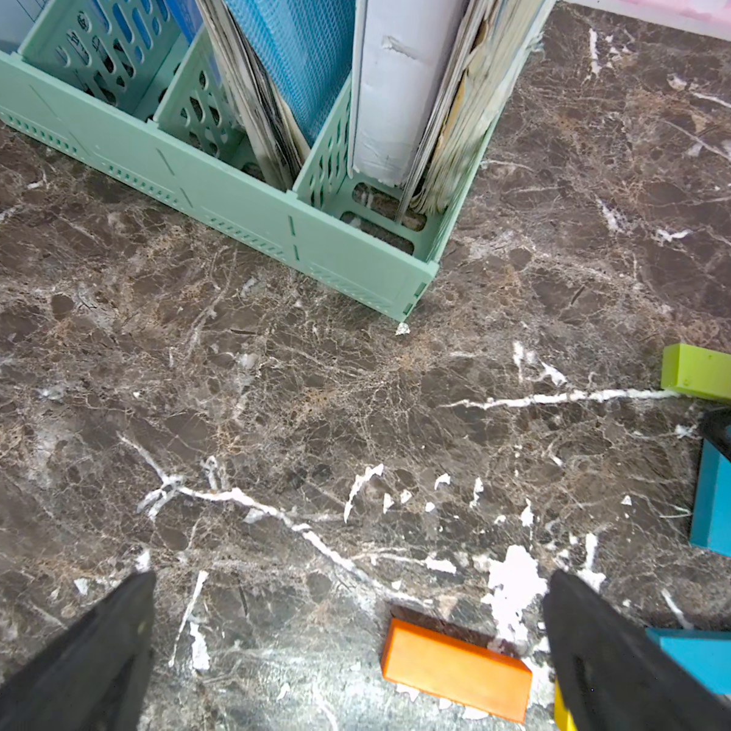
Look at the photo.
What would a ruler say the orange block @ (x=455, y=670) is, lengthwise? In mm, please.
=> 92 millimeters
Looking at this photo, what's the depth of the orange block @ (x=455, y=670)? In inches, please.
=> 10 inches
